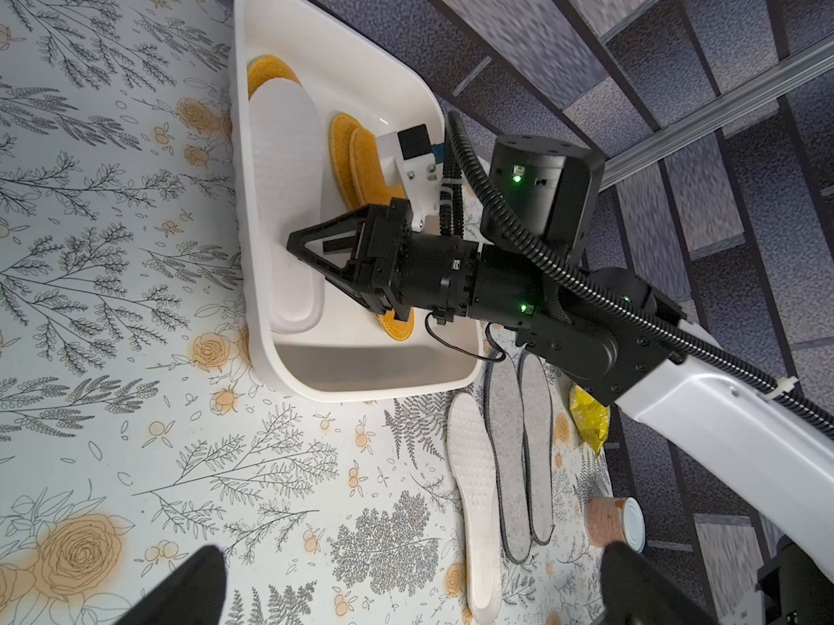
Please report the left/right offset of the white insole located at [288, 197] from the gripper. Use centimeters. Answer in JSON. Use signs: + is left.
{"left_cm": 10.6}

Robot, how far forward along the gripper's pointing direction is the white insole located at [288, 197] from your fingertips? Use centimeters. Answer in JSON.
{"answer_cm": 29.9}

